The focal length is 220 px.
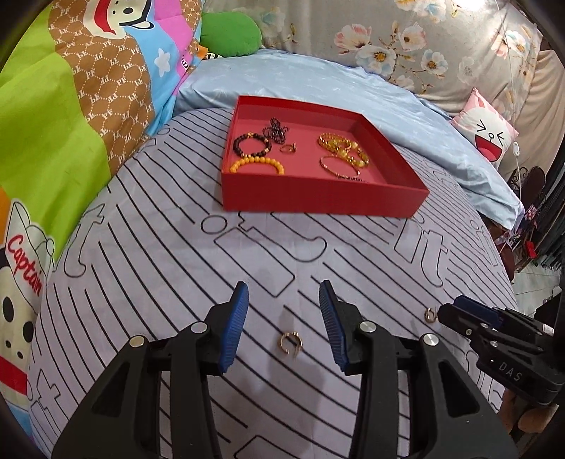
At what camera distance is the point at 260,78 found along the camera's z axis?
0.457m

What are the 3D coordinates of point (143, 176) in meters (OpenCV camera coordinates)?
(-0.173, -0.067, 0.226)

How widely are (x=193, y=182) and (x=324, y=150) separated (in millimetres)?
208

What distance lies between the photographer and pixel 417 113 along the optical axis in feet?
2.123

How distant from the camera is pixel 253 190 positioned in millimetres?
194

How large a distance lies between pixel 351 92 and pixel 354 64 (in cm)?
60.2

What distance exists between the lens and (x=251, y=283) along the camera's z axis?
0.171 m

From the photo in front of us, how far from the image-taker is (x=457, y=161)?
0.424 m

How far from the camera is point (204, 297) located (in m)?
0.156

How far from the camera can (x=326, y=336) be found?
0.502 ft

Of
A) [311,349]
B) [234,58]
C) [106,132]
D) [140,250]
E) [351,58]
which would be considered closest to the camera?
[311,349]

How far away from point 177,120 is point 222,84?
0.459 feet

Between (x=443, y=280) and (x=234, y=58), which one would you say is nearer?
(x=443, y=280)

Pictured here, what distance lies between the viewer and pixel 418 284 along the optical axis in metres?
0.195

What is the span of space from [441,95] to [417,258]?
127.8 centimetres

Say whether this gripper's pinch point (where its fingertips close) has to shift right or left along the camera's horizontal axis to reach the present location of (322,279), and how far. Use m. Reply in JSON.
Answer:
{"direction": "right", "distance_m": 0.035}

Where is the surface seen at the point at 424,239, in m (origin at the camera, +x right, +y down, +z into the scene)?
(0.185, 0.013, 0.238)

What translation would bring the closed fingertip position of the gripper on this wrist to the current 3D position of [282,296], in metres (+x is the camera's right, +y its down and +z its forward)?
(0.000, 0.019, 0.038)

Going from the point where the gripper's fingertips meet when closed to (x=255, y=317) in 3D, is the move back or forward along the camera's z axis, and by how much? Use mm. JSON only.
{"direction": "forward", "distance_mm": 24}

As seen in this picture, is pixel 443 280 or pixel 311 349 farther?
pixel 443 280

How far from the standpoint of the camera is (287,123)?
0.368 meters

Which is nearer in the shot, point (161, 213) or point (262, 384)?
point (262, 384)

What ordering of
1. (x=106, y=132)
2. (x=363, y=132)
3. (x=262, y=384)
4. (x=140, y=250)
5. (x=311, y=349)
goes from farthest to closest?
(x=363, y=132) → (x=106, y=132) → (x=140, y=250) → (x=311, y=349) → (x=262, y=384)

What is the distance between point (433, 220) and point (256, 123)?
0.333 m

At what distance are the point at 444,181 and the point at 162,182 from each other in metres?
0.514

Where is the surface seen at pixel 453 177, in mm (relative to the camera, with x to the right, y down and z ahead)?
(465, -142, 443)

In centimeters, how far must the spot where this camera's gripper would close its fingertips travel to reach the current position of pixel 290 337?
5.0
